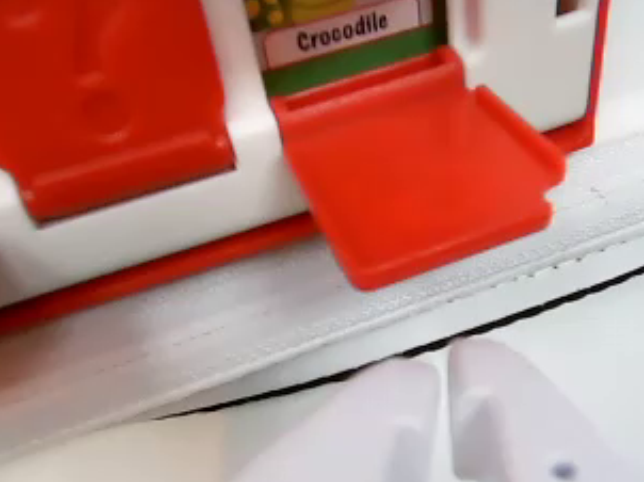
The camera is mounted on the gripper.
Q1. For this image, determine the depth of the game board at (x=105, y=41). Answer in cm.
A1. roughly 8.4 centimetres

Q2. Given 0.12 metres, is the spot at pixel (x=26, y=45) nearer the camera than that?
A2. yes

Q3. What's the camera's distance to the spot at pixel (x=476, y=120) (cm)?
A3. roughly 9.3 centimetres

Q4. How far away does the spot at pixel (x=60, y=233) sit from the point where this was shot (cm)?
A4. roughly 9.5 centimetres

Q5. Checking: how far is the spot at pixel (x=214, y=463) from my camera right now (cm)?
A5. roughly 12.4 centimetres

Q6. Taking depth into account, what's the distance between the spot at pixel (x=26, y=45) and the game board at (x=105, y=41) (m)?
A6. roughly 0.008 metres

